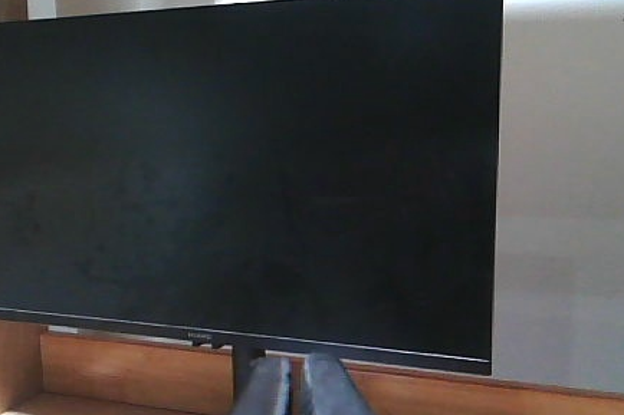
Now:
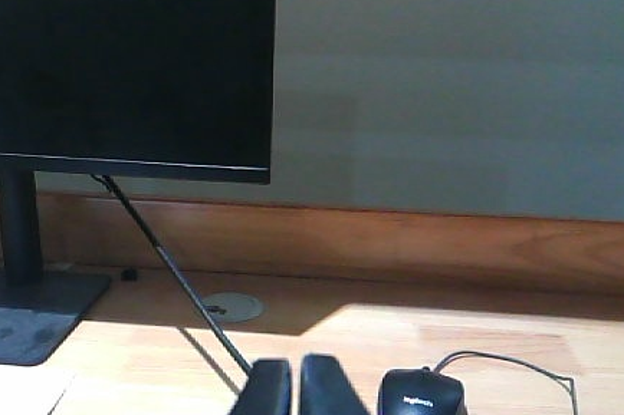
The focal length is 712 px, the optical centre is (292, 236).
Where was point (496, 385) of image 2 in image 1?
out of view
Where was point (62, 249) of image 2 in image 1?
hidden
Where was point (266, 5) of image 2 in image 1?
[488, 207]
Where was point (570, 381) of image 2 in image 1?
out of view
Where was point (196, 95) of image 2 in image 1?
[418, 287]
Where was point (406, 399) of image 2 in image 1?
out of view
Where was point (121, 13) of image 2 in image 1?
[353, 214]
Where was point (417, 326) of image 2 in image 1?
out of view
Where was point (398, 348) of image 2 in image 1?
out of view
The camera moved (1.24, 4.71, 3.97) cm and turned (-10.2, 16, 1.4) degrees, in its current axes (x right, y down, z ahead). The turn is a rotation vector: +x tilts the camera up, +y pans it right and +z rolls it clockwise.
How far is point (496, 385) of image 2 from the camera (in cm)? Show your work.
In image 1: out of view, so can't triangulate
Depth ≈ 59.5 cm
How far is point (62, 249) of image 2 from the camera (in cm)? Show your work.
In image 1: hidden, so can't triangulate
Depth ≈ 79.9 cm
